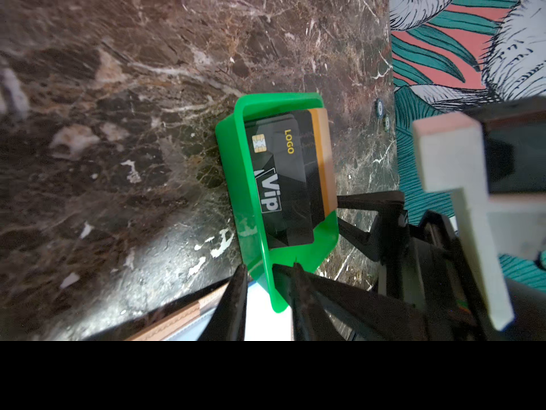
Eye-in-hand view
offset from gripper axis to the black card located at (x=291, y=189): 1.8 centimetres right, then 1.1 centimetres up.
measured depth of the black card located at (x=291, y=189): 13.7 centimetres.
